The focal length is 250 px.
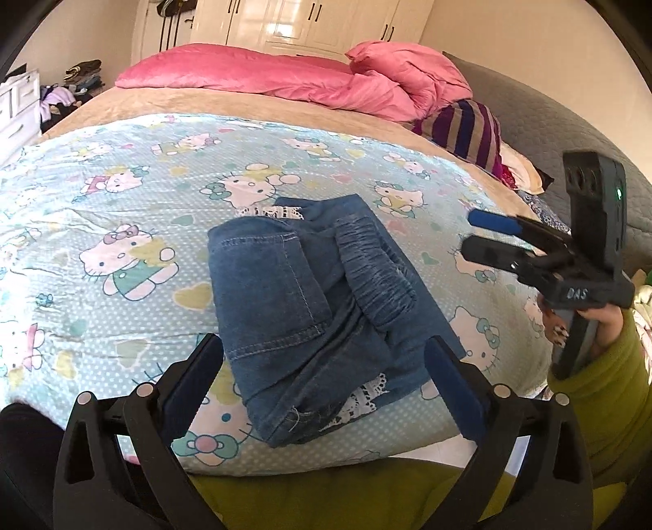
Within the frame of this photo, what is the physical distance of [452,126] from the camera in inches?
30.99

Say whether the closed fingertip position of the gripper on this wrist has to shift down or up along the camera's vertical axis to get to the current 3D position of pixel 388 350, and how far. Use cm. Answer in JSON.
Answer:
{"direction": "down", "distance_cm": 2.3}

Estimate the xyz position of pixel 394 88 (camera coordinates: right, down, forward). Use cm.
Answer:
(27.4, -69.9, 76.1)

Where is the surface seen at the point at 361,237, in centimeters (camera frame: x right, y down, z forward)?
(3.0, -2.5, 19.6)

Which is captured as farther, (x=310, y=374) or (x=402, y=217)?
(x=402, y=217)

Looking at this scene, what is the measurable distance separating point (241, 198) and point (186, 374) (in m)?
0.263

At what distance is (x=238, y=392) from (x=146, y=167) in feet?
1.180

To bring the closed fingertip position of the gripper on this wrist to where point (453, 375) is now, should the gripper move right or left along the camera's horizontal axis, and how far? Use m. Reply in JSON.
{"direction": "right", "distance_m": 0.050}

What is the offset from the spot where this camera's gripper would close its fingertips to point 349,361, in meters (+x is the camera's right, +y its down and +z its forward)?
(0.016, 0.023, 0.018)

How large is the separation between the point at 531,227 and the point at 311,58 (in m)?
1.536

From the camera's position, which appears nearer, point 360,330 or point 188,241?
point 360,330

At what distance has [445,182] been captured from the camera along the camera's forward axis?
0.526 m

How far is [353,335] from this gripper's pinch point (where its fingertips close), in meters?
0.035

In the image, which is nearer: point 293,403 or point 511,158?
point 293,403

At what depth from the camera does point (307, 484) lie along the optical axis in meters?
0.136

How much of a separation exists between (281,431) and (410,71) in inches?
44.51

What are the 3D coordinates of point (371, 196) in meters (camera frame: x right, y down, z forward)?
(0.075, -0.113, 0.379)

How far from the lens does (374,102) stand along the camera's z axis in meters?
0.763

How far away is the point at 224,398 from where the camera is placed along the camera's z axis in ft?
0.502

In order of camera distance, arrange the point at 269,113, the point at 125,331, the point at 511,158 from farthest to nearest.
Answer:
the point at 511,158
the point at 269,113
the point at 125,331

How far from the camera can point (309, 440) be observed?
152 millimetres

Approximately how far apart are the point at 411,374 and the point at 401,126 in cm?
97.0

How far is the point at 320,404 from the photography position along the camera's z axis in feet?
0.426

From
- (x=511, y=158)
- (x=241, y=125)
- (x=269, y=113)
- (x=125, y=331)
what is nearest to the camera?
(x=125, y=331)

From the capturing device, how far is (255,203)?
0.298m

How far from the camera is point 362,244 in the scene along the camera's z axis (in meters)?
0.192

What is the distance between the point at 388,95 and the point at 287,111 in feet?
1.390
